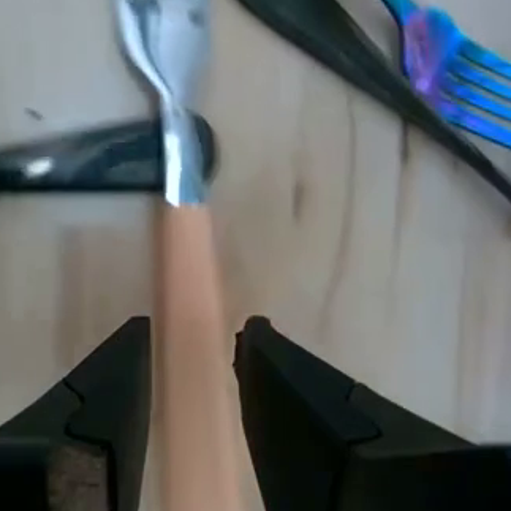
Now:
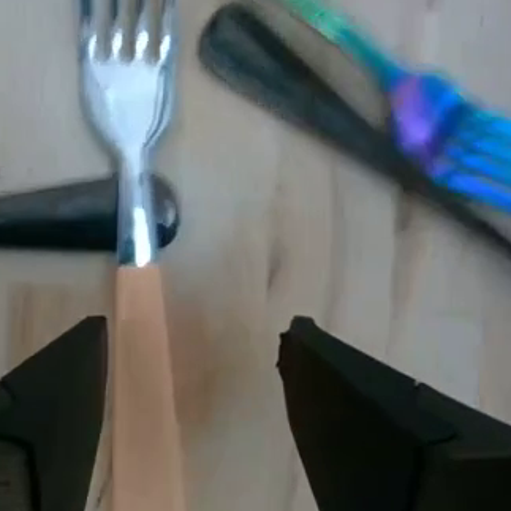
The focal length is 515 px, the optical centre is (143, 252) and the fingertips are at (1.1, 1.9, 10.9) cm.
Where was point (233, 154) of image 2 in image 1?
[263, 90]
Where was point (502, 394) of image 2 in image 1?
[475, 304]
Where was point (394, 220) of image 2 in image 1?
[399, 150]
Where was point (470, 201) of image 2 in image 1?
[459, 131]
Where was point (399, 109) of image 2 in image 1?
[408, 43]
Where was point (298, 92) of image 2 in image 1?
[322, 26]
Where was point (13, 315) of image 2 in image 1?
[61, 261]
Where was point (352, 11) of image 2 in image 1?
out of view
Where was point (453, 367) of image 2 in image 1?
[440, 283]
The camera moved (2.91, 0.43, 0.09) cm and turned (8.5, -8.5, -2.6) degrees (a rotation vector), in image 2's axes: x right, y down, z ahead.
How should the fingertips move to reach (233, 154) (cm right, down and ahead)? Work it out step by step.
Same point in image 1: (263, 90)
Lens distortion: small
Corrected for the turn = (263, 90) rotated by (-8.5, 8.5, 2.6) degrees = (347, 173)
Disparity in x = 347 - 233 = 114 px
Pixels from centre = 347 - 143 = 204 px
Depth = (focal length * move right - pixels from centre * move ahead) / disparity = (515 * 2.91 - 204 * 0.09) / 114 = (1498.65 - 18.36) / 114 = 1480.29 / 114 = 13.0 cm
Right of the camera = (x - centre x) * depth / focal length = (233 - 143) * 13.0 / 515 = 2.3 cm
Down from the camera = (y - centre y) * depth / focal length = (154 - 252) * 13.0 / 515 = -2.5 cm
From the fingertips = (right, down, depth) - fingertips = (2.3, -2.5, 13.0) - (1.1, 1.9, 10.9) = (1.2, -4.4, 2.1) cm
Between the fingers? no
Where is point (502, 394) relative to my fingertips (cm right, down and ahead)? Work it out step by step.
Same point in image 1: (475, 304)
Lens distortion: small
Corrected for the turn = (475, 304) rotated by (-8.5, 8.5, 2.6) degrees = (604, 414)
Disparity in x = 604 - 502 = 102 px
Pixels from centre = 604 - 143 = 461 px
Depth = (focal length * move right - pixels from centre * move ahead) / disparity = (515 * 2.91 - 461 * 0.09) / 102 = (1498.65 - 41.49) / 102 = 1457.16 / 102 = 14.3 cm
Right of the camera = (x - centre x) * depth / focal length = (502 - 143) * 14.3 / 515 = 10.0 cm
Down from the camera = (y - centre y) * depth / focal length = (394 - 252) * 14.3 / 515 = 3.9 cm
From the fingertips = (right, down, depth) - fingertips = (10.0, 3.9, 14.3) - (1.1, 1.9, 10.9) = (8.9, 2.0, 3.4) cm
Between the fingers? no
